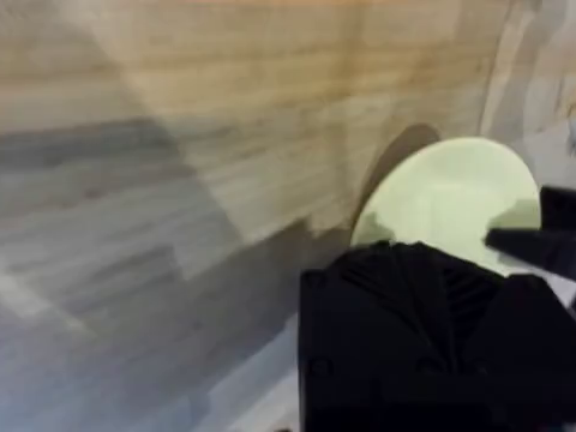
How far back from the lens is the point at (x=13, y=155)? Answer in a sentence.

It's about 9.0 centimeters away.

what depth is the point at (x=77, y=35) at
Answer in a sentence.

Its depth is about 9.4 centimeters.

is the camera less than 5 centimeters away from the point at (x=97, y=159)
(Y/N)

N

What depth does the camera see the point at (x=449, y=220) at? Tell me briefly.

Approximately 21.7 centimeters.

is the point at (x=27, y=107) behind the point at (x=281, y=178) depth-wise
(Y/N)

N

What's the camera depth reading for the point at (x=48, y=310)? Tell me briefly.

Around 10.3 centimeters.

